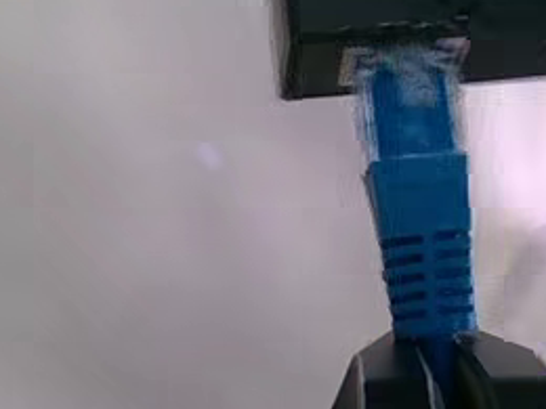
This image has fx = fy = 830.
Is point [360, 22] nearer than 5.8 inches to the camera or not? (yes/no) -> yes
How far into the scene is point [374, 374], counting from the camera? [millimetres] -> 80
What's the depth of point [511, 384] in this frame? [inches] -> 2.9
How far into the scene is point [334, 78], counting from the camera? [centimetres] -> 9.4
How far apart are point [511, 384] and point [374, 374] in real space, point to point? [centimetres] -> 1.3
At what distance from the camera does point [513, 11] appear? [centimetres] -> 8.7
